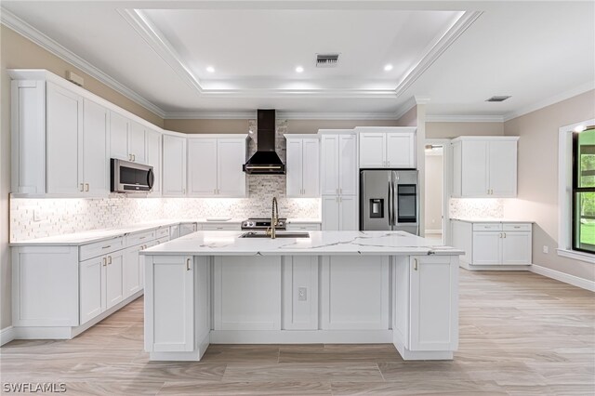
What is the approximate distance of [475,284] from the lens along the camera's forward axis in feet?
16.4

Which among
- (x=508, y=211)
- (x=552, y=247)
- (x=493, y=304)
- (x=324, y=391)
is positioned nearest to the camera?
(x=324, y=391)

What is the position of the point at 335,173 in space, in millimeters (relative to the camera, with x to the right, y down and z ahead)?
(656, -429, 5496)

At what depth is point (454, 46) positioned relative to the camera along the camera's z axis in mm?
3404

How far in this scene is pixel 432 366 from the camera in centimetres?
254

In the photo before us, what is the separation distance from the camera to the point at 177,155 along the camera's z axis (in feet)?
18.8

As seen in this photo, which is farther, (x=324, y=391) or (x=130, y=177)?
(x=130, y=177)

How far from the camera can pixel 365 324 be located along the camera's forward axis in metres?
2.91

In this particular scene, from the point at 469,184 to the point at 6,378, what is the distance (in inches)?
268

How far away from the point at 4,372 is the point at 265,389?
6.71 ft

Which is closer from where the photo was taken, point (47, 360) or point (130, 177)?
point (47, 360)

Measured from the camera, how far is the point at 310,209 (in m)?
6.23

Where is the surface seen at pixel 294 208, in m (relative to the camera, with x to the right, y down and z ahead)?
(-0.06, 0.21, 6.24)

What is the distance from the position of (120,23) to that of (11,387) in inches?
123

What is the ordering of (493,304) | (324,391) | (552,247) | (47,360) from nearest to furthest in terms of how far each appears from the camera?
(324,391) < (47,360) < (493,304) < (552,247)

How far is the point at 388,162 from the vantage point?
17.5ft

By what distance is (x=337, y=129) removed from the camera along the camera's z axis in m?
5.71

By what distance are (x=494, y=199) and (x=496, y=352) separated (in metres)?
4.46

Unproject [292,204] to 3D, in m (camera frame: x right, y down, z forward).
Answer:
(-0.10, 0.12, 6.24)

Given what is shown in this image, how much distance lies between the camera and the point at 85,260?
3080 mm

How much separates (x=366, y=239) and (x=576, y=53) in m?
3.29

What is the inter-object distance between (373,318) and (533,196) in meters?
4.66

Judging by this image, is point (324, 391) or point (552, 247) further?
point (552, 247)
